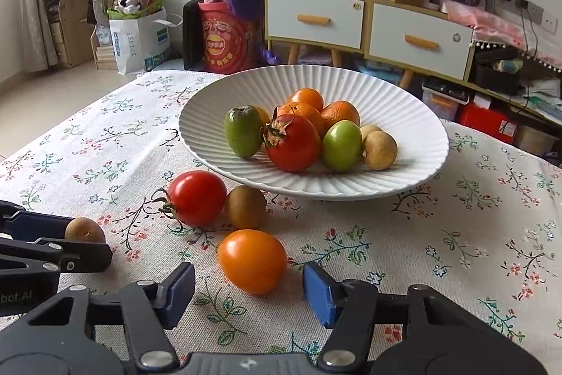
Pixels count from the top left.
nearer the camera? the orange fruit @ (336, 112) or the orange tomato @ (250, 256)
the orange tomato

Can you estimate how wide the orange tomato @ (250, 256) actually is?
4 cm

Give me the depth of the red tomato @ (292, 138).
19 cm

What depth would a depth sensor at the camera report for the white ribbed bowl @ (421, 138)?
21 cm

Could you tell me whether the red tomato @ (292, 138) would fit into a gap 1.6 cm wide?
no

